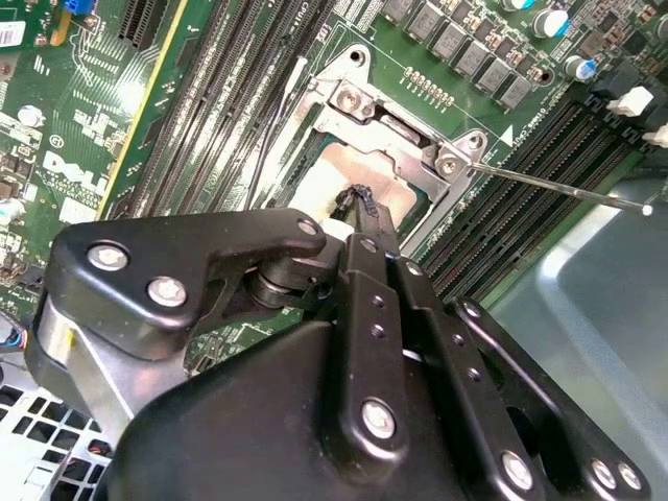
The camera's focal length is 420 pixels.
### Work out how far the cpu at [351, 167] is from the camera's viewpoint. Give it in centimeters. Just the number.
16.1

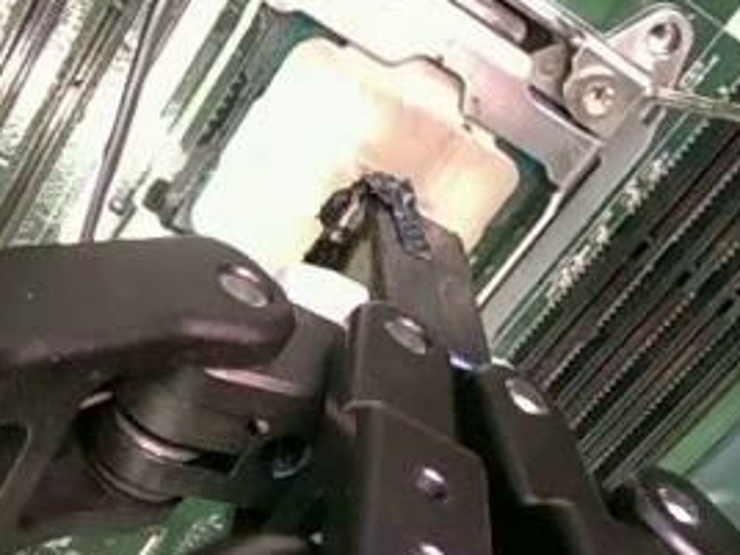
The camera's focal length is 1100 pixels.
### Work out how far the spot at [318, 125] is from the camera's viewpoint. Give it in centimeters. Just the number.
17.6

